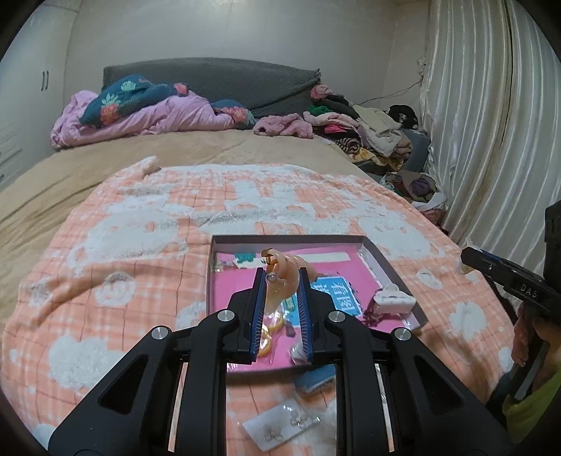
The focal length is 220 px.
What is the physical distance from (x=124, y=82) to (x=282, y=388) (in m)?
1.659

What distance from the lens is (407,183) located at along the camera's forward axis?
142.9cm

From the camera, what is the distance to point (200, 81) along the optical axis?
1.524m

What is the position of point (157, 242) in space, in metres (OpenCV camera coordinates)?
(-0.222, 0.034, 0.345)

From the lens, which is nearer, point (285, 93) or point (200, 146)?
point (200, 146)

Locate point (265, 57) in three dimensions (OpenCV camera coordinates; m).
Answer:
(-0.138, -1.622, 1.650)

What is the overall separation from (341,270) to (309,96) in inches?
76.65

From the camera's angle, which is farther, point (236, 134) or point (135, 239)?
point (236, 134)

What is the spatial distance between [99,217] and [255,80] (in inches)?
72.18

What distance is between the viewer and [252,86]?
65.74 inches

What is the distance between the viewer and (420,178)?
1.429m

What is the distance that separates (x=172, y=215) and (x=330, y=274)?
341 millimetres

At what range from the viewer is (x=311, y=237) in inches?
15.61

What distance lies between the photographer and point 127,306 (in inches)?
9.02

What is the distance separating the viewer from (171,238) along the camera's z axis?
0.361m

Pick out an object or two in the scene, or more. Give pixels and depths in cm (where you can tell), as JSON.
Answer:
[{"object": "white clip", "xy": [391, 303], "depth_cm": 27.3}, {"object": "orange spiral hair tie", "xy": [282, 277]}, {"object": "blue card", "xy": [342, 296], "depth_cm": 31.9}]

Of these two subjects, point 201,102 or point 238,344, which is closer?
point 238,344

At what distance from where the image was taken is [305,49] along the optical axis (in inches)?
65.09
